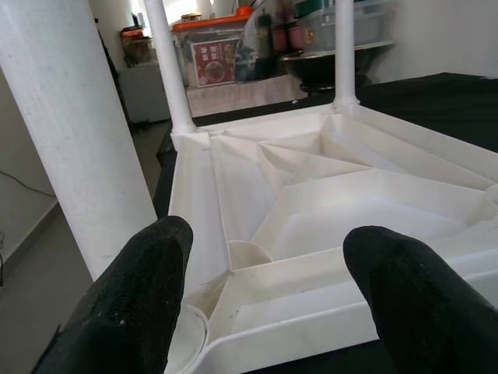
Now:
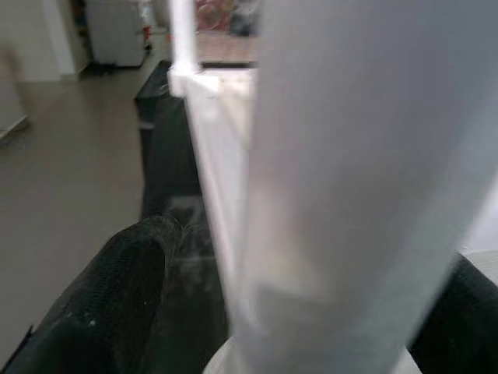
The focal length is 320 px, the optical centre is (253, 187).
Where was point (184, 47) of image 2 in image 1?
[183, 114]
